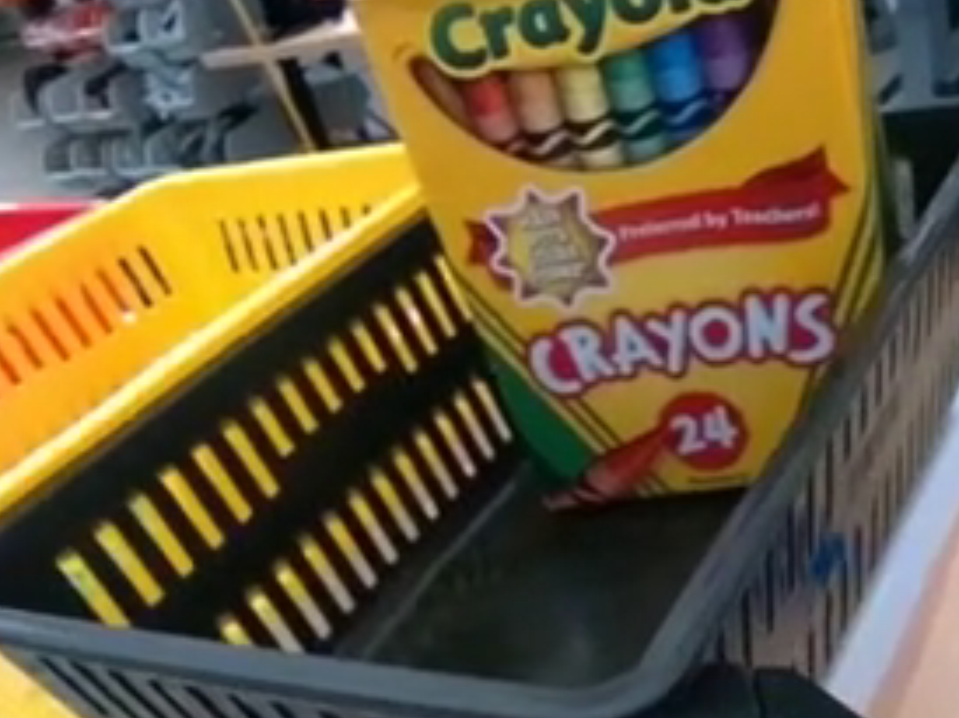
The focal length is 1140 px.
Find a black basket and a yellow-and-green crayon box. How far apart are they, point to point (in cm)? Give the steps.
Black basket: pixel (309, 520), depth ~ 20.0 cm
Yellow-and-green crayon box: pixel (628, 96), depth ~ 17.1 cm
Gap in the image plane ~ 8.5 cm
Depth gap = 20.0 - 17.1 = 2.9 cm
Distance = sqrt(gap in the image plane**2 + depth gap**2) = sqrt(8.5**2 + 2.9**2) = 9.0 cm
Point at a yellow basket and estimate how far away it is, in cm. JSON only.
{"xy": [68, 348], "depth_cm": 27.5}
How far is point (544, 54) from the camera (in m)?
0.170
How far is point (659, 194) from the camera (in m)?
0.178
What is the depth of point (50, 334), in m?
0.272
